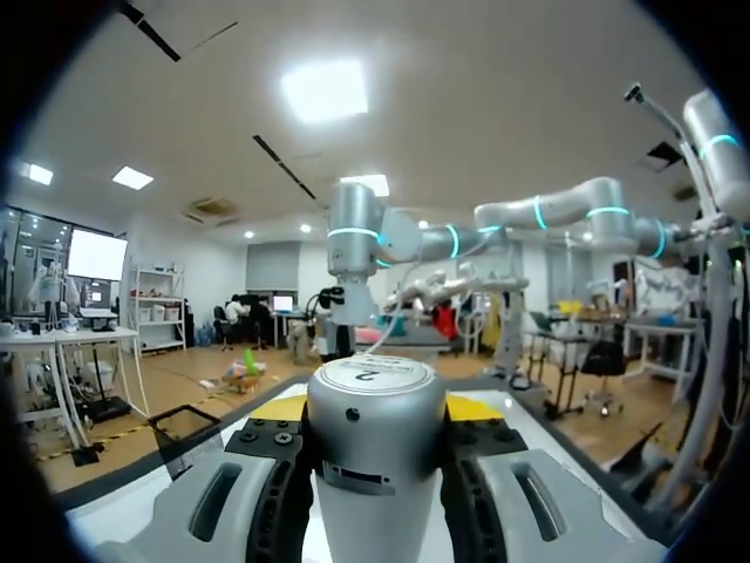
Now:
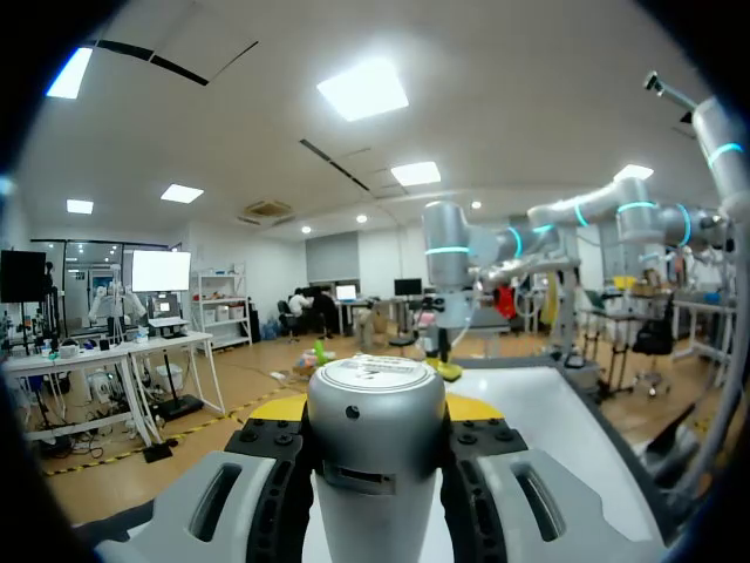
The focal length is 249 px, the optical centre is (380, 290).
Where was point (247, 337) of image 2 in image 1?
[181, 341]
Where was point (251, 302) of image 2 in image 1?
[187, 304]
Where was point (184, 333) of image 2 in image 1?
[112, 328]
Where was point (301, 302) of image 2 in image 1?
[238, 309]
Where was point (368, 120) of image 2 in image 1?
[325, 123]
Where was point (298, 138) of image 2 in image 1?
[252, 134]
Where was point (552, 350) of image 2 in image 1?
[494, 371]
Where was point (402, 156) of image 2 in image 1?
[353, 166]
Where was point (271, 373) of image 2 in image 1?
[200, 381]
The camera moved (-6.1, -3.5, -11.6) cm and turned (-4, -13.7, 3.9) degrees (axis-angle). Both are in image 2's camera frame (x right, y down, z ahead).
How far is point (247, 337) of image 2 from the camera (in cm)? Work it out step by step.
Match in image 1: (181, 341)
Lens distortion: too large to triangulate
Depth: about 457.7 cm
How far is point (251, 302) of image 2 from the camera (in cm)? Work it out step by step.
Match in image 1: (187, 304)
Lens distortion: too large to triangulate
Depth: about 492.2 cm
